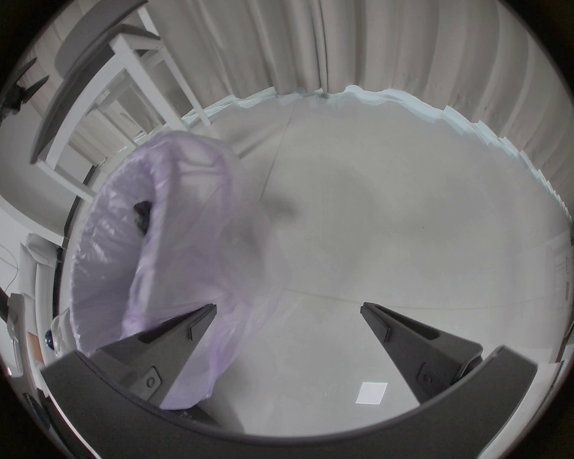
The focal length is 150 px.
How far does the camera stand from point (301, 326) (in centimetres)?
23.5

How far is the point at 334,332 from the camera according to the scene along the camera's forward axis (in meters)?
0.22

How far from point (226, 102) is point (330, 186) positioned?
0.75 metres

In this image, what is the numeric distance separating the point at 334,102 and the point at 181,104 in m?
0.78

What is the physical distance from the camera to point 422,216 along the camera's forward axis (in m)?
0.26

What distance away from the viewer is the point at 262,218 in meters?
0.33

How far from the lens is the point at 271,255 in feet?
0.96

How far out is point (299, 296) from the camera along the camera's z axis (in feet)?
0.84

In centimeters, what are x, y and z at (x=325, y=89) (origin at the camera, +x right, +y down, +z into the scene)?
(14.0, -49.9, 42.4)

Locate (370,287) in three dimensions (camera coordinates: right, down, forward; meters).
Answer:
(0.144, 0.099, 0.234)

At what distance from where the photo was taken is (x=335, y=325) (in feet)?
0.73

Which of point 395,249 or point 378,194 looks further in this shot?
point 378,194

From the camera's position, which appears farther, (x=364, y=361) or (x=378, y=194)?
(x=378, y=194)

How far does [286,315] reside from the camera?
247 mm

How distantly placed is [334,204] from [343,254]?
103 millimetres

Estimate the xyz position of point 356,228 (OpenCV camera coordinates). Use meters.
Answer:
(0.134, -0.002, 0.278)

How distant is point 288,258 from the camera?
11.24 inches

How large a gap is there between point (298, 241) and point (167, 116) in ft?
1.20

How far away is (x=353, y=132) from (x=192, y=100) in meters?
0.60

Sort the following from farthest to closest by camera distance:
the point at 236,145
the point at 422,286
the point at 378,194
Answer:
the point at 236,145, the point at 378,194, the point at 422,286

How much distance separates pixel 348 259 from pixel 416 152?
1.178 ft

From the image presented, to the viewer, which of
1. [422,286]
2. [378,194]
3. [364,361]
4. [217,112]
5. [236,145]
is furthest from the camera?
[217,112]

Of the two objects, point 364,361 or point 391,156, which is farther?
point 391,156
